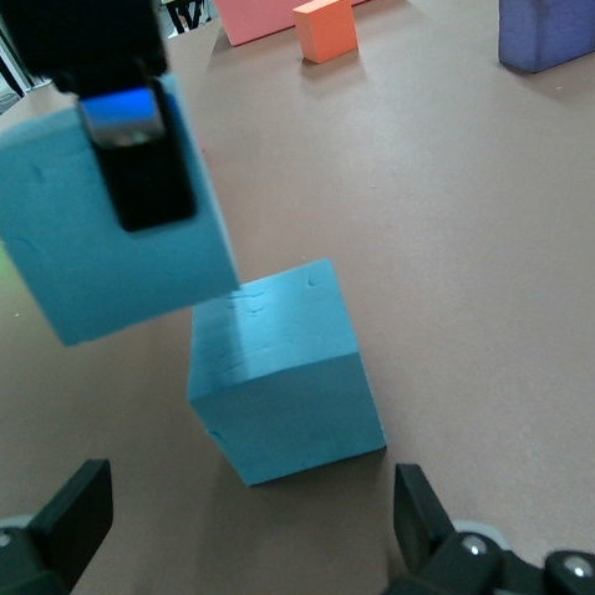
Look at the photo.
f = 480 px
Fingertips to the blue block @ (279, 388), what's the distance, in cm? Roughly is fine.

3 cm

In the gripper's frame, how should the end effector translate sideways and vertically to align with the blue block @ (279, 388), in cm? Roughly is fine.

right 1 cm, up 3 cm

